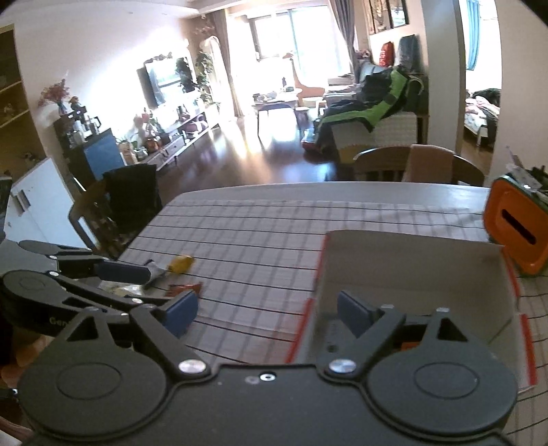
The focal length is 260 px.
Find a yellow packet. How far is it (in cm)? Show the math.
Position in the image: (180, 264)
Edge pixels: (174, 273), (187, 254)
Apparent size = sqrt((187 - 174)**2 + (273 - 254)**2) = 23 px
True size ~ 4.6 cm
Depth = focal length * true size / apparent size = 260 * 4.6 / 23 = 52.0 cm
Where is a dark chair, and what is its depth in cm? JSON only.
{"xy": [116, 206], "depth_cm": 112.9}
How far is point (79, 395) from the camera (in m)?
0.036
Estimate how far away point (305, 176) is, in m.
2.396
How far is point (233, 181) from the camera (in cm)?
260.4
